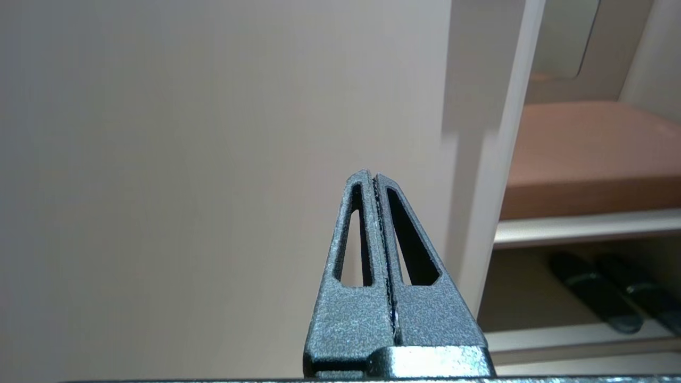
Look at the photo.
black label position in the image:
can't see any black label
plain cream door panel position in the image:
(185,160)
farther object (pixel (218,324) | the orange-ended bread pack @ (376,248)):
no orange-ended bread pack in view
